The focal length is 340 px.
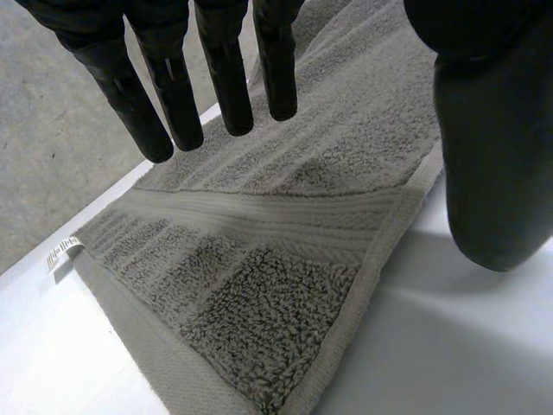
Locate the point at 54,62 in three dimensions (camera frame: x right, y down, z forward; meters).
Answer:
(-0.375, -0.249, 0.566)

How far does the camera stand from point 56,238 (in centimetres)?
55.8

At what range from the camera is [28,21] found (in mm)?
542

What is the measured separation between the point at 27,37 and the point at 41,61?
0.04m

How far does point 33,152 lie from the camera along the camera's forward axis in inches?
22.29

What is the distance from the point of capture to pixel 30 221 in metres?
0.58

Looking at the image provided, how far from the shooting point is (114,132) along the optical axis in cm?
62.9

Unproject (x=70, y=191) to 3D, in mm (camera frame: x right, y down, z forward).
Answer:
(-371, -34, 603)

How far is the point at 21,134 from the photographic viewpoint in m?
0.55

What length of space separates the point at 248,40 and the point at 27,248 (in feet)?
1.97

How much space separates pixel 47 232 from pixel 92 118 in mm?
217

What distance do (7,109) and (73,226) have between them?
0.691 ft

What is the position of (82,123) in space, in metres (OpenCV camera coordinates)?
(-0.347, -0.155, 0.599)

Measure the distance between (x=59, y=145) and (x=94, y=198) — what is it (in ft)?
0.35

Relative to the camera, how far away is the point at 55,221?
59.6 centimetres

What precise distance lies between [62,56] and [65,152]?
161 millimetres

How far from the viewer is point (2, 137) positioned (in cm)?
54.1

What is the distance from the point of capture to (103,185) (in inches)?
24.77
